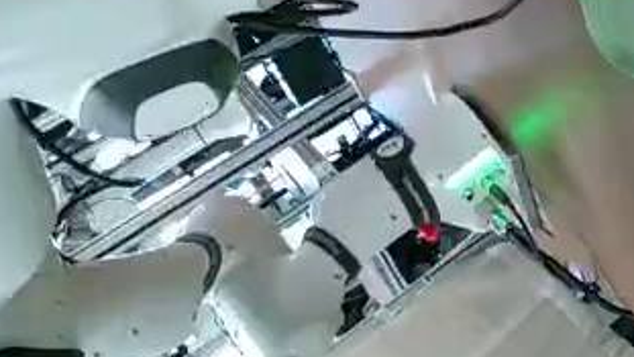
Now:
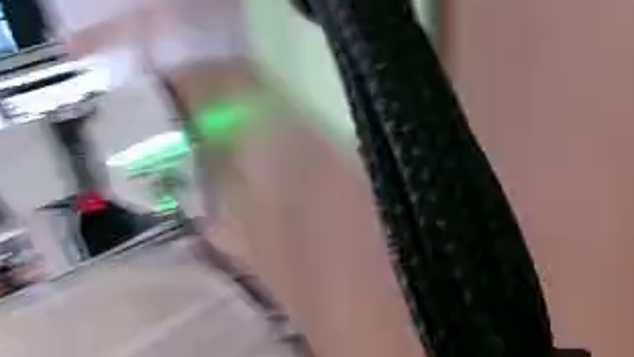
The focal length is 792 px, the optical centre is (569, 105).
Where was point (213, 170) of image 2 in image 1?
[533, 180]
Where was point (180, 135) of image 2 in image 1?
[496, 149]
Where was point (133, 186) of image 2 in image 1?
[461, 210]
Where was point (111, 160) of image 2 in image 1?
[437, 187]
